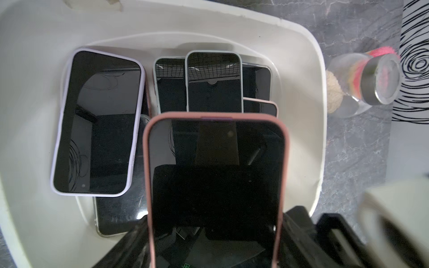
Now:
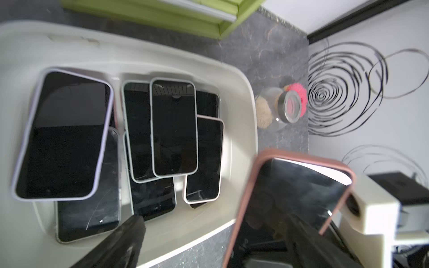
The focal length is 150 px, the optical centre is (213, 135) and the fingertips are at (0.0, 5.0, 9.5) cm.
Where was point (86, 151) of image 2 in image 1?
[118, 143]
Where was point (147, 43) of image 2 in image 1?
out of view
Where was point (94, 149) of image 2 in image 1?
[126, 140]
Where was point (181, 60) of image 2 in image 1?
[225, 22]
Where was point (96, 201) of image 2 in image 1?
[132, 198]
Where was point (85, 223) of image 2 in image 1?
[123, 218]
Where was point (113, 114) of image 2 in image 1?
[146, 98]
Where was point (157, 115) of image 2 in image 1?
[193, 102]
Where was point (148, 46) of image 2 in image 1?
[182, 3]
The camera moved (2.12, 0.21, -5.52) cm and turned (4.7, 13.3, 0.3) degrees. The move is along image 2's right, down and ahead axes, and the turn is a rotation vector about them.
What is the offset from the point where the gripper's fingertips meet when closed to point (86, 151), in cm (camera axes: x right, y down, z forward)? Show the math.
Same point in image 1: (118, 143)
Lens distortion: small
Without the rotation = (118, 143) rotated by (-4.7, -13.3, -0.3) degrees = (58, 159)
Disparity in x = 58 - 86 = -28 px
Pixels from centre = 58 - 213 = -155 px
Depth = (focal length × move right - pixels from centre × move ahead) / disparity = (150 × 2.12 - (-155) × (-5.52)) / (-28) = (318 - 855.6) / (-28) = -537.6 / (-28) = 19.2 cm
Right of the camera ≈ -16.2 cm
Down from the camera ≈ 1.9 cm
Offset = (right, down, depth) - fingertips = (-16.2, 1.9, 19.2) - (0.0, 5.0, 9.5) = (-16.2, -3.1, 9.7) cm
Would the fingertips close on that exact spot? no
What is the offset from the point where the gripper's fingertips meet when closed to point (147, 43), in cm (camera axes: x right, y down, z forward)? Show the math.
Same point in image 1: out of view, so can't triangulate
Depth ≈ 19.3 cm
Right of the camera ≈ -8.4 cm
Down from the camera ≈ -11.1 cm
Offset = (right, down, depth) - fingertips = (-8.4, -11.1, 19.3) - (0.0, 5.0, 9.5) = (-8.4, -16.1, 9.8) cm
Would the fingertips close on that exact spot? no
